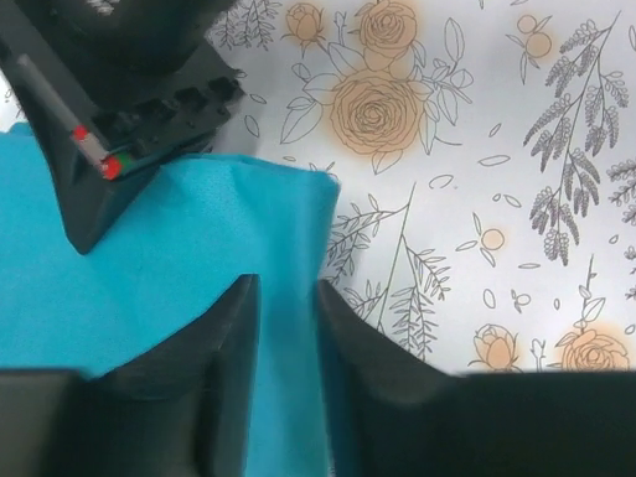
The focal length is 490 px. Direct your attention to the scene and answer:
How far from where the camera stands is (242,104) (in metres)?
0.231

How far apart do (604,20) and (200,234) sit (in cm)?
20.1

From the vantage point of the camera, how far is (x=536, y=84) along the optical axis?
0.218 metres

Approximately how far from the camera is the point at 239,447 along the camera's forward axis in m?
0.116

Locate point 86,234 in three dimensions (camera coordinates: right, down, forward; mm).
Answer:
(-101, -2, 205)

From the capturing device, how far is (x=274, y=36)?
23.1 centimetres

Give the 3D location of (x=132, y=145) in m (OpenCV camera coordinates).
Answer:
(-0.060, -0.030, 0.153)

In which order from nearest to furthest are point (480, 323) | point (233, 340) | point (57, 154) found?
point (233, 340)
point (57, 154)
point (480, 323)

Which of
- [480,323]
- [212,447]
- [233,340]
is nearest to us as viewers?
[212,447]

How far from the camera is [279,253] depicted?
201 mm

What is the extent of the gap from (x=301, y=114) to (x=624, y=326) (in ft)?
0.543

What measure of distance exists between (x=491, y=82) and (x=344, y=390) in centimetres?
18.5

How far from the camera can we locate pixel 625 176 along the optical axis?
21.2 centimetres

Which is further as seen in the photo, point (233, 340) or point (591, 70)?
point (591, 70)

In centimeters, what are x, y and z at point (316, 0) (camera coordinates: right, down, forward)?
(-0.1, -11.4, 23.1)

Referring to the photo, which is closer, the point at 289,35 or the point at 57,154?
the point at 57,154

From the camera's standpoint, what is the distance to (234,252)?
20.5 centimetres

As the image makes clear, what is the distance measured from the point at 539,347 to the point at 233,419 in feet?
0.509

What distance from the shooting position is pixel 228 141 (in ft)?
0.755

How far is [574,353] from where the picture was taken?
21.0cm

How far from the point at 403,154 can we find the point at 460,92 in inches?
1.49

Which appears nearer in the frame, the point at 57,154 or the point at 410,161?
the point at 57,154
